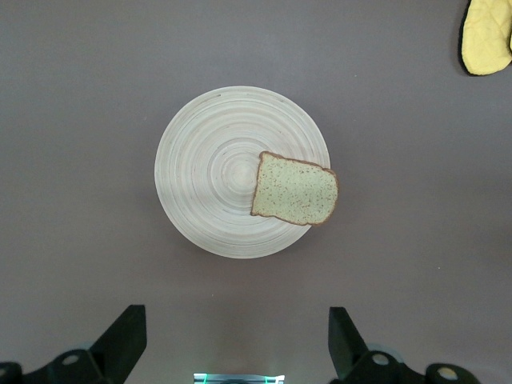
- What move, in cm along the camera axes (x right, y down, z forward), would bring the gripper's fingertips exactly to the bread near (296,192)?
= [7.5, -6.8, 36.7]
